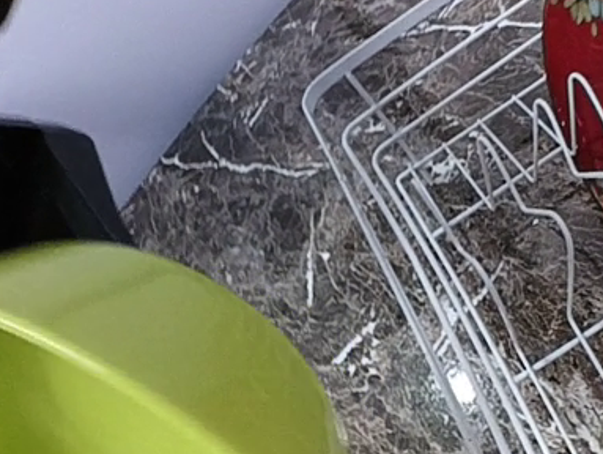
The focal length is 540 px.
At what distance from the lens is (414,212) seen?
0.382 m

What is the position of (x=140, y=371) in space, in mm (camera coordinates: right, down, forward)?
(-19, 17, 60)

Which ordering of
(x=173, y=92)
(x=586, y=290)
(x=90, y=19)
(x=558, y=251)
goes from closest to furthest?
(x=586, y=290) < (x=558, y=251) < (x=90, y=19) < (x=173, y=92)

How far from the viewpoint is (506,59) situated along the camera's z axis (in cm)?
40.6

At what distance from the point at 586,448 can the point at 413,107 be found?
0.987 ft

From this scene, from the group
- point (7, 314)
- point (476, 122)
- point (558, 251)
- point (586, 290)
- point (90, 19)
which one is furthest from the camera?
point (90, 19)

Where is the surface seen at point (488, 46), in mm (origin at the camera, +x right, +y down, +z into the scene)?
(160, -154, 425)

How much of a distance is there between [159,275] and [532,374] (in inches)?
9.70

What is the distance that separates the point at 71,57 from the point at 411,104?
0.427 metres

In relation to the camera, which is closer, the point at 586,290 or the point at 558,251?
the point at 586,290

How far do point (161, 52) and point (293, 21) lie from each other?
17.8 centimetres

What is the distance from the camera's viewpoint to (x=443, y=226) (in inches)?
14.18

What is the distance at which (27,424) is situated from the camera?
0.123 metres

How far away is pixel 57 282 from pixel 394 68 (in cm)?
45.7

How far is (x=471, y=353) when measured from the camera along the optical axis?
0.298 meters

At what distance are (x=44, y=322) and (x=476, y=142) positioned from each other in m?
0.366

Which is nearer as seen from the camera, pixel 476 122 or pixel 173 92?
pixel 476 122

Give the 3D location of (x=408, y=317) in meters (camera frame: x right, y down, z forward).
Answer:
(0.069, 0.057, 0.337)

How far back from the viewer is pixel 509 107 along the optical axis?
0.378m

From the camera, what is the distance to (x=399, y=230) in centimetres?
38.0

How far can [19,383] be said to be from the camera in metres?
0.120

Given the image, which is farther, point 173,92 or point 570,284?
point 173,92

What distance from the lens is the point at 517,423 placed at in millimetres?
260
